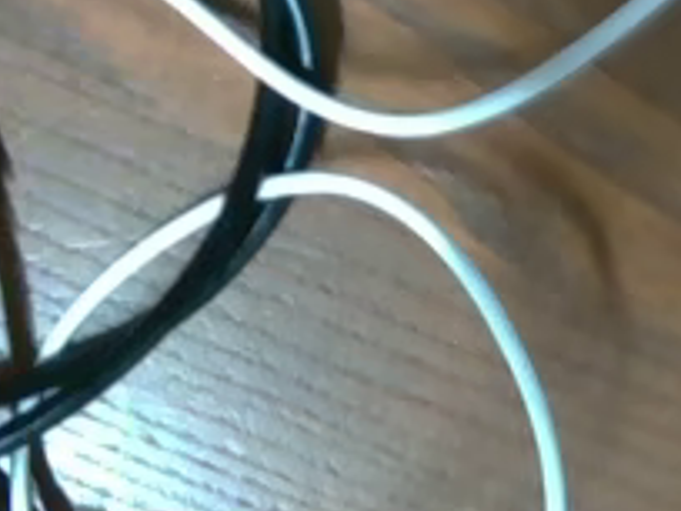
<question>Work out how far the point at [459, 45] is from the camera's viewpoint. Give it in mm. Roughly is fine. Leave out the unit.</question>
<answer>176</answer>
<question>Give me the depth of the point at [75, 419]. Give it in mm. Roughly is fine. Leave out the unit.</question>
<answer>186</answer>
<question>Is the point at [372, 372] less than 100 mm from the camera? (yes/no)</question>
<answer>no</answer>
